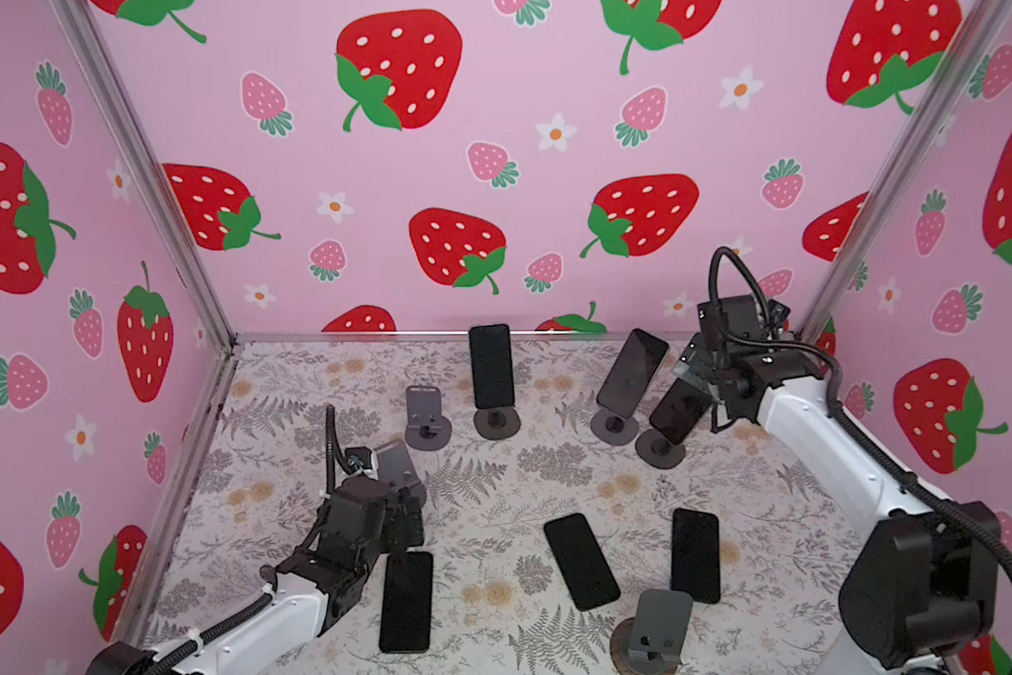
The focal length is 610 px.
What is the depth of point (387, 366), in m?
1.19
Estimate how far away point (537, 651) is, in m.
0.85
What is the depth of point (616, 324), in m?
1.28
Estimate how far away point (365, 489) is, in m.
0.70
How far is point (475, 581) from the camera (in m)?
0.92
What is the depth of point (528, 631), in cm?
86.7
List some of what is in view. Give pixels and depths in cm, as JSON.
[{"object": "black smartphone front stand", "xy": [588, 578], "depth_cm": 90.4}, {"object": "grey phone stand", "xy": [396, 460], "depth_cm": 95.1}, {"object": "grey stand", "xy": [653, 446], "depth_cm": 107.0}, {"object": "grey stand", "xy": [607, 425], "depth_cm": 110.0}, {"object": "black smartphone", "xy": [491, 350], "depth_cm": 101.6}, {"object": "dark grey stand", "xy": [495, 423], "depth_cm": 110.0}]
